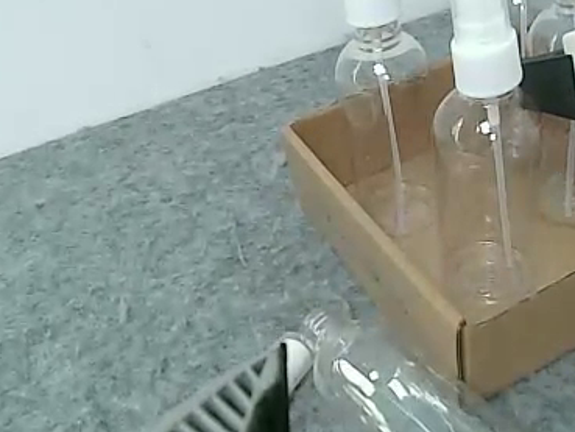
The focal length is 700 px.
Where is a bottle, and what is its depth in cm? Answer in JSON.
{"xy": [382, 58], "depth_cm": 28.7}
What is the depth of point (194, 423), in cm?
10.1
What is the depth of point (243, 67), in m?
0.48
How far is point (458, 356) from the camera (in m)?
0.24
